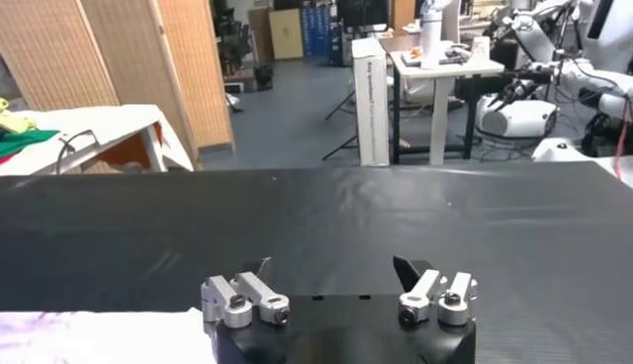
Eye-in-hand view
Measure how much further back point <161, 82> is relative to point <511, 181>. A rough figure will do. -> 171 centimeters
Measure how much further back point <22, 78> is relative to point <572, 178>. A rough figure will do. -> 150 centimeters
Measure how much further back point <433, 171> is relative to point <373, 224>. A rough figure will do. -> 10 centimeters
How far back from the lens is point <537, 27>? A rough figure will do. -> 226 centimeters
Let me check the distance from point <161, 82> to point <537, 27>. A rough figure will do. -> 263 centimeters
